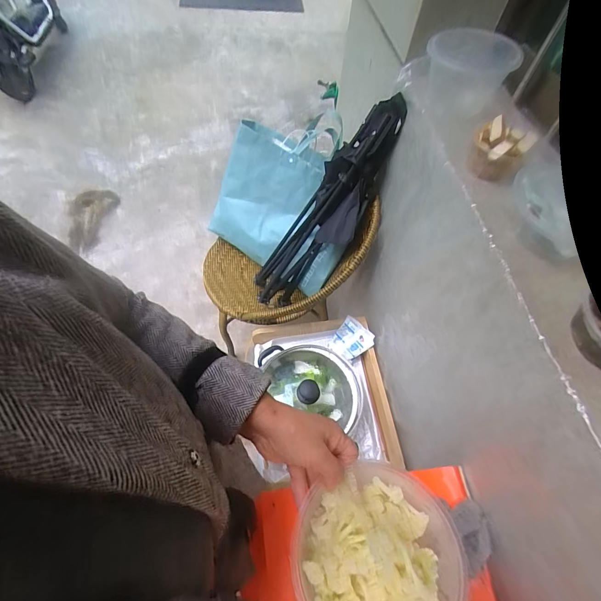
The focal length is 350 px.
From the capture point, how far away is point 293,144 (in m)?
1.10

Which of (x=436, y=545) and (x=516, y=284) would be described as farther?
(x=516, y=284)

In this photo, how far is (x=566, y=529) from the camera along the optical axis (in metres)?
0.42

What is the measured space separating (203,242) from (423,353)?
59.65 inches

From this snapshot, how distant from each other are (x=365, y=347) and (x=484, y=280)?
0.51m

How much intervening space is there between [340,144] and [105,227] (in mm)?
1491

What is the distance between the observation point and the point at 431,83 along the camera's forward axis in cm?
70.9

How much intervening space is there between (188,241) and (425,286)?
1.44 m

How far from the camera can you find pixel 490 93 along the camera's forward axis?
2.294ft

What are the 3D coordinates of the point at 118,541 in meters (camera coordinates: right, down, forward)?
(-0.092, 0.121, 0.175)

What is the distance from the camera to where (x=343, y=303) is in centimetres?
123.9

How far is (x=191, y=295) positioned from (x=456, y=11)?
1.38 metres

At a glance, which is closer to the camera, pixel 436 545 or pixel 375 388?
pixel 436 545

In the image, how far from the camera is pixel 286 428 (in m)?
0.36

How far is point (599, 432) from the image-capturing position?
1.255 feet

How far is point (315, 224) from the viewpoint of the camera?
40.01 inches

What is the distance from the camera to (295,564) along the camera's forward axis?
0.34 meters

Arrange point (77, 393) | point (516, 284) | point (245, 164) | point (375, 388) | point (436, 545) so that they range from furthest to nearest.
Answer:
point (245, 164) > point (375, 388) > point (516, 284) > point (436, 545) > point (77, 393)

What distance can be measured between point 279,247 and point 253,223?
0.13 m

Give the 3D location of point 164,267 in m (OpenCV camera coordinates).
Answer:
(-0.684, -0.168, 1.751)

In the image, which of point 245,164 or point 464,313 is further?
point 245,164

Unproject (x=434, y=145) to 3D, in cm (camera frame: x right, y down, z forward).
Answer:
(26.2, -30.3, 67.9)

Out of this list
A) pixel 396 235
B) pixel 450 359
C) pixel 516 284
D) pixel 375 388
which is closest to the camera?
pixel 516 284
